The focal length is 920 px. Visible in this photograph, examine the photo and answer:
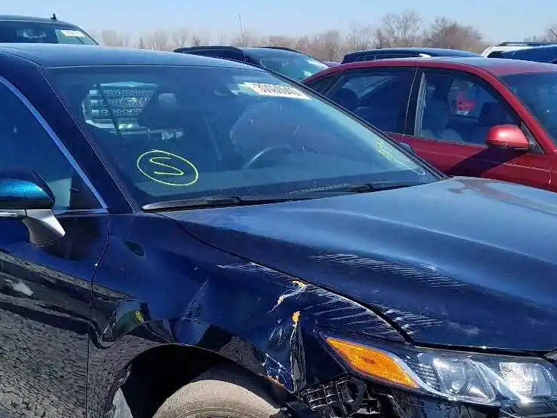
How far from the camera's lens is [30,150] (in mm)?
3163

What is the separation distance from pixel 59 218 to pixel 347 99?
13.6 ft

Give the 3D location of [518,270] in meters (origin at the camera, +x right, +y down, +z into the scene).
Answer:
(0.66, 0.17, 2.54)

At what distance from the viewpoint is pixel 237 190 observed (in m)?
3.10

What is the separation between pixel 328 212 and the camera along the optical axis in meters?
2.95

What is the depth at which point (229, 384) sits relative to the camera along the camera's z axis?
8.19 feet

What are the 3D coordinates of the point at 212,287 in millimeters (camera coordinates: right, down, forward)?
(-184, 217, 2533)

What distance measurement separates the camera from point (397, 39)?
165 ft

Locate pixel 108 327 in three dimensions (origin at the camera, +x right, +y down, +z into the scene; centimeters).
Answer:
(-51, 36, 274)

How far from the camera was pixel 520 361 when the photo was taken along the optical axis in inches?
87.0

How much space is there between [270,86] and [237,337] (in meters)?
1.77

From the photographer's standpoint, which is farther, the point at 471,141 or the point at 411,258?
the point at 471,141

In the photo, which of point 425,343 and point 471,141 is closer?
point 425,343

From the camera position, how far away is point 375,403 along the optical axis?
2.22m

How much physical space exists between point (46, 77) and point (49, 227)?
2.13 ft

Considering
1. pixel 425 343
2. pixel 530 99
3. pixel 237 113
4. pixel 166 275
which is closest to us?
pixel 425 343

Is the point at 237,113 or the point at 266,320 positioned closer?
the point at 266,320

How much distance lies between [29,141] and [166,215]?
2.21 feet

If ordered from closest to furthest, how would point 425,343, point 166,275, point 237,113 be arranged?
point 425,343 < point 166,275 < point 237,113

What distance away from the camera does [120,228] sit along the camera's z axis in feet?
9.21

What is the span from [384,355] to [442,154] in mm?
3923

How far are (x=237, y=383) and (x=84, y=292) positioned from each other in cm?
63

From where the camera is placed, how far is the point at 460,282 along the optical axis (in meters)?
2.43
